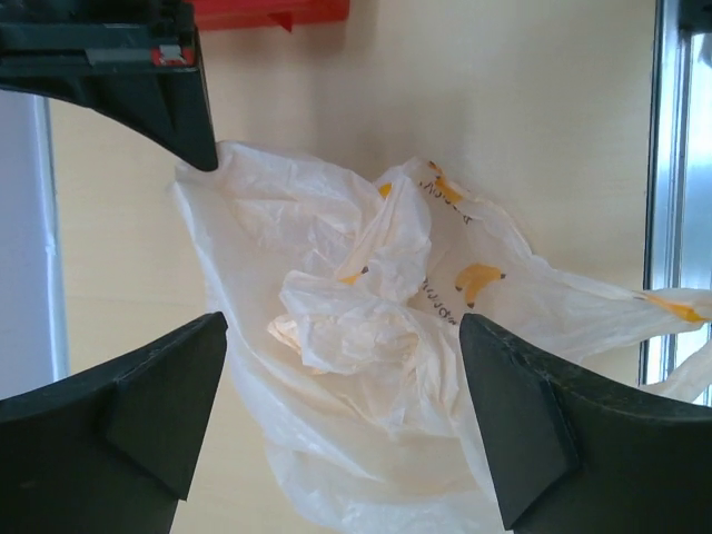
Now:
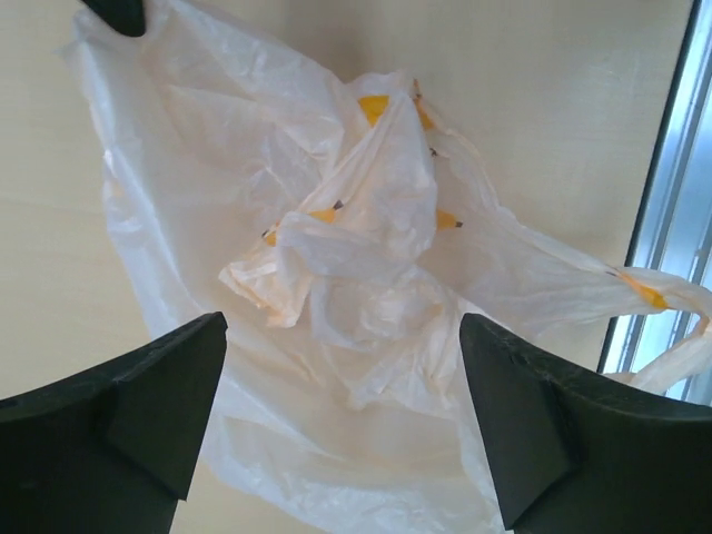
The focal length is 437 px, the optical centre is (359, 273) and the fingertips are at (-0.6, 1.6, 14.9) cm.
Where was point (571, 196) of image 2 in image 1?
[600, 242]
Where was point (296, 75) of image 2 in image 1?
[321, 177]
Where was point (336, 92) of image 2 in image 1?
[356, 185]
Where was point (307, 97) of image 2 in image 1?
[332, 191]
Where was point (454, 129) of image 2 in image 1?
[482, 197]
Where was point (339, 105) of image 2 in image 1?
[358, 193]
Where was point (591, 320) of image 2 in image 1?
[631, 344]
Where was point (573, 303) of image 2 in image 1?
[612, 330]
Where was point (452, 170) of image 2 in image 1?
[488, 231]
